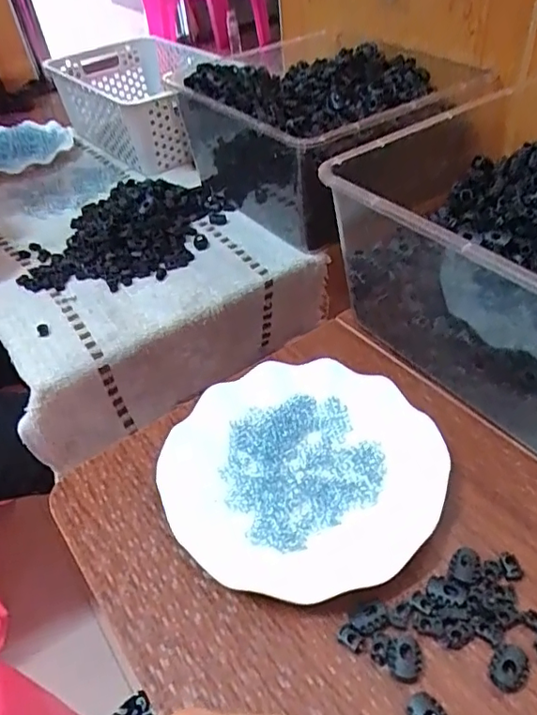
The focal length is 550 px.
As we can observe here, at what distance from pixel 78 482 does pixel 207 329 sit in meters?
0.236

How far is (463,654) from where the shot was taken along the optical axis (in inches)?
11.90

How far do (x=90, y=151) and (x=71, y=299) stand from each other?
34.8 centimetres

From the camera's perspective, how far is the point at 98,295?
0.600 m

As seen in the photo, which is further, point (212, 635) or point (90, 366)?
point (90, 366)

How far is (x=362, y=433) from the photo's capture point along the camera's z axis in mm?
406

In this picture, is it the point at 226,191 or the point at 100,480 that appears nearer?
the point at 100,480

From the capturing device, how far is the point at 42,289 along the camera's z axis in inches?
24.16

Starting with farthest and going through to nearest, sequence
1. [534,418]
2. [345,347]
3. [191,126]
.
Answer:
[191,126], [345,347], [534,418]

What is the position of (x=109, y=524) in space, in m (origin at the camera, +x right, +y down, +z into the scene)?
(-0.108, 0.114, 0.377)

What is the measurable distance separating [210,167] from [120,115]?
0.446 ft

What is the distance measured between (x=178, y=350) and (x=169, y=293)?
0.067 meters

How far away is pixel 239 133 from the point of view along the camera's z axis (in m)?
0.697

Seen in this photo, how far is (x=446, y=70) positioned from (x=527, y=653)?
2.223 ft

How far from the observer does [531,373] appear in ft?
1.143

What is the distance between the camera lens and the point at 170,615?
1.091ft

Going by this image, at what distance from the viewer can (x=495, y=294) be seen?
463 millimetres

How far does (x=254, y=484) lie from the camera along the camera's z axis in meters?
0.379

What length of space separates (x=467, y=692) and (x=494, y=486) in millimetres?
132

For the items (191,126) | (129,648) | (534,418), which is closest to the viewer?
(129,648)

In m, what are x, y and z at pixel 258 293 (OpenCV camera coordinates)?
(-0.011, -0.071, 0.609)

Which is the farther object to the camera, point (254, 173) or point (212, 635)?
point (254, 173)

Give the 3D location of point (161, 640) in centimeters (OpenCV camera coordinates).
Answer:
(-6.2, 16.4, 32.2)
